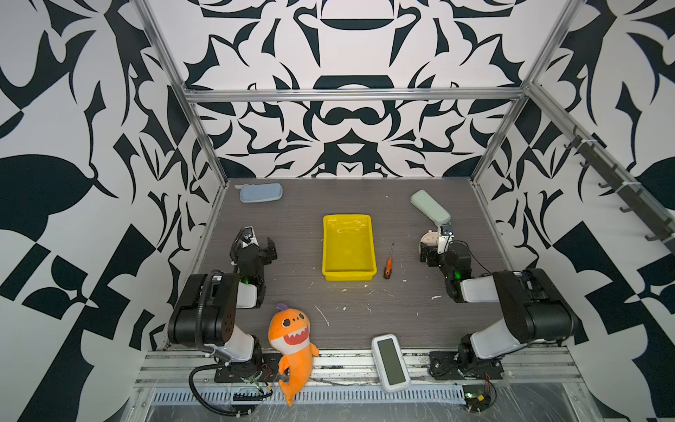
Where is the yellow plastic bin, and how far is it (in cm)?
(348, 254), 99.2 cm
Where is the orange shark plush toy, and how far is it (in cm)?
(289, 329), 74.2 cm
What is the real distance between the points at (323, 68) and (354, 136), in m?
0.302
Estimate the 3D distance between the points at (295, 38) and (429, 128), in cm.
60.5
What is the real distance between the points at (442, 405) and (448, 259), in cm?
37.8
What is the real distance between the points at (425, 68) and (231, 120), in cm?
74.1
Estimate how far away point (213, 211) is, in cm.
119.2
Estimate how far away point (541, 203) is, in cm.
88.0
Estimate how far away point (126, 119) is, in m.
0.711
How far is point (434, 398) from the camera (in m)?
0.710
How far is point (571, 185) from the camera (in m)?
0.752
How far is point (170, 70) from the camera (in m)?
0.869
